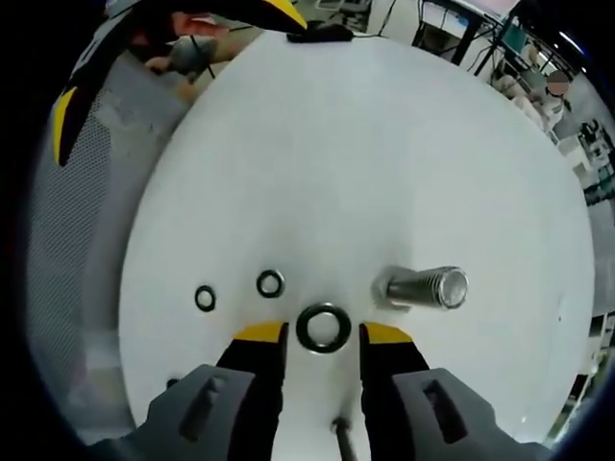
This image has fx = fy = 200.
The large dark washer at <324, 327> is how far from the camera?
12.2 cm.
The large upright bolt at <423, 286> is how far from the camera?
7.6 cm.
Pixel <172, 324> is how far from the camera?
11.8 cm.
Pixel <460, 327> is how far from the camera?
12.1 cm.
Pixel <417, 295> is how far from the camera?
8.0 cm.
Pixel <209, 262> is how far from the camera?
13.1 cm.
